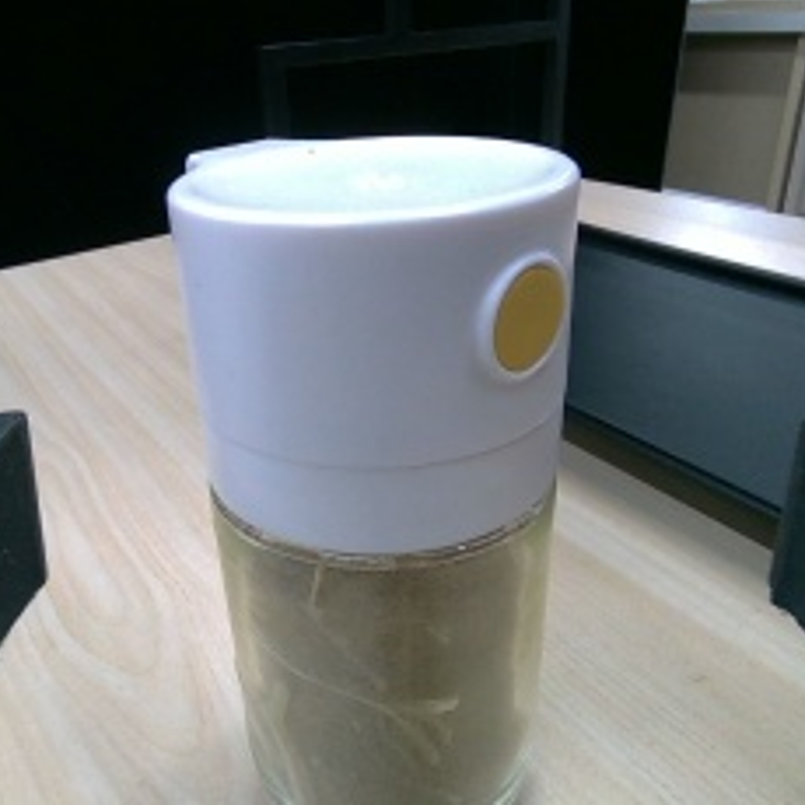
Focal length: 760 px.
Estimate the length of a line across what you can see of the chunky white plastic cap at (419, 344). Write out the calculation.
Actual size ≈ 5.4 cm
Endpoints: (194, 344), (565, 344)
Apparent size = 565 - 194 = 371 px
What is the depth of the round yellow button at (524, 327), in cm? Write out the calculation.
Actual size ≈ 1.5 cm
Endpoints: (504, 368), (554, 268)
Apparent size = √((554 - 504)² + (368 - 268)²) = 112 px
Distance from the camera = focal length × actual size / apparent size = 760 × 1.5 / 112 = 10.2 cm
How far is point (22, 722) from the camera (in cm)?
19.1
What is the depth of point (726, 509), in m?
0.247
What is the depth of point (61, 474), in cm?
29.9
